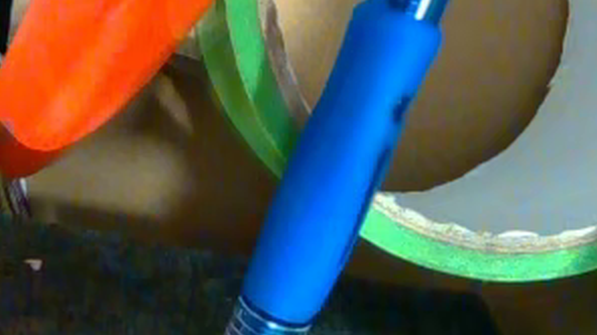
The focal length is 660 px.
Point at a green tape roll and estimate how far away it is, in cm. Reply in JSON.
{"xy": [462, 253], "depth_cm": 9.5}
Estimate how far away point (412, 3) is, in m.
0.074
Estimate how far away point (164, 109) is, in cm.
16.7
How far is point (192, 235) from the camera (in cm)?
17.6
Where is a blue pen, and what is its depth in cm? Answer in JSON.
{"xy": [333, 172], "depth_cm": 8.0}
